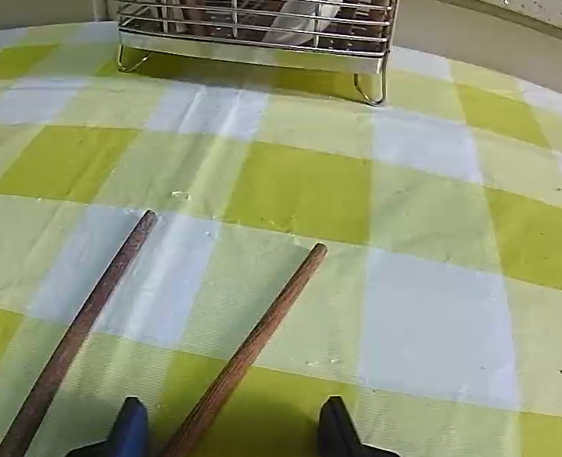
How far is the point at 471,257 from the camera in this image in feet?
0.584

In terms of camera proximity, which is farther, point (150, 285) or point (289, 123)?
point (289, 123)

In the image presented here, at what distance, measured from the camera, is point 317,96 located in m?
0.258

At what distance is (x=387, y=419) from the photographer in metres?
0.127

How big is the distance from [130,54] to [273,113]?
0.385 feet

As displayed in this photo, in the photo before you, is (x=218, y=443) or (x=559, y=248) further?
(x=559, y=248)

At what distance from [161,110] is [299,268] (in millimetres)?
127

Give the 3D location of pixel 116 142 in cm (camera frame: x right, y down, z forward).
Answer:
(-7.9, -4.4, 21.8)

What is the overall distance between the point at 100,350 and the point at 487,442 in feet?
0.410

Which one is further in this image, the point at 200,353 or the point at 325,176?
the point at 325,176

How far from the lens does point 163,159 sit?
208mm

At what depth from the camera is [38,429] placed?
0.114 metres

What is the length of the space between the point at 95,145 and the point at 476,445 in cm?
20.6

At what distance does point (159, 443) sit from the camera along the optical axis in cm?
11.7

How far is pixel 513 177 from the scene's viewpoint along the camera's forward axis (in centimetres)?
22.2

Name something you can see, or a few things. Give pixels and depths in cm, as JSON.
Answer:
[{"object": "green-and-white checked tablecloth", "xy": [459, 282], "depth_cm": 16.8}]

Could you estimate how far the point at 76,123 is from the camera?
0.757ft

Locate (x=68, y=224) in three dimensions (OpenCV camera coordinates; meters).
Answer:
(-0.085, -0.003, 0.176)
